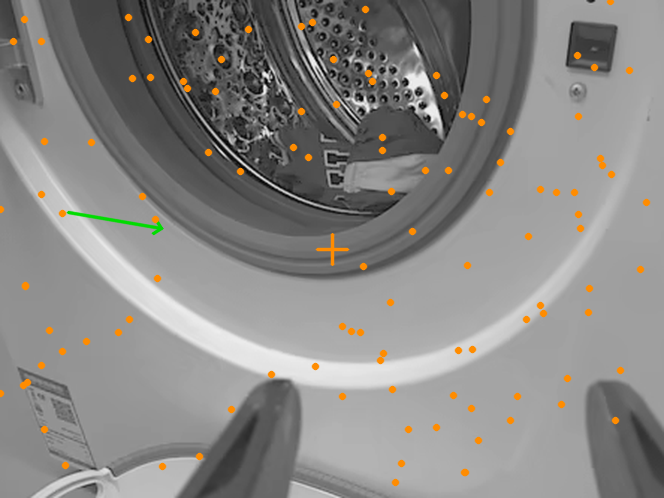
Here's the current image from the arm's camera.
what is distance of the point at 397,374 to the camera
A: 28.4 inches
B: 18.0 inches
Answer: B
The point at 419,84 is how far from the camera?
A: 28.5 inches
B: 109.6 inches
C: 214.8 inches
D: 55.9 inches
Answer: A
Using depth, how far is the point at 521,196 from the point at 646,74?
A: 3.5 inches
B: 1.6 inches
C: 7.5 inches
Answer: A
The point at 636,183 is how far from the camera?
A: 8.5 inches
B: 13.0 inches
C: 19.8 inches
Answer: B
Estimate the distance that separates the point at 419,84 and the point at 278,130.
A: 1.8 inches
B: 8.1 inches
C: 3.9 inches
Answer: B
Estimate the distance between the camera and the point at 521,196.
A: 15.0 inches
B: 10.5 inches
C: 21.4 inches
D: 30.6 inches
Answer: A
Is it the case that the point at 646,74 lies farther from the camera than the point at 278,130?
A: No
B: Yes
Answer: A
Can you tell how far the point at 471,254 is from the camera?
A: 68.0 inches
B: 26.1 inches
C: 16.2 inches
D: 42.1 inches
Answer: C
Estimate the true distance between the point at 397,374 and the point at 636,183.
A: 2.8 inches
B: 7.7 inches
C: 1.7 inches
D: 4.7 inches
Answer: B
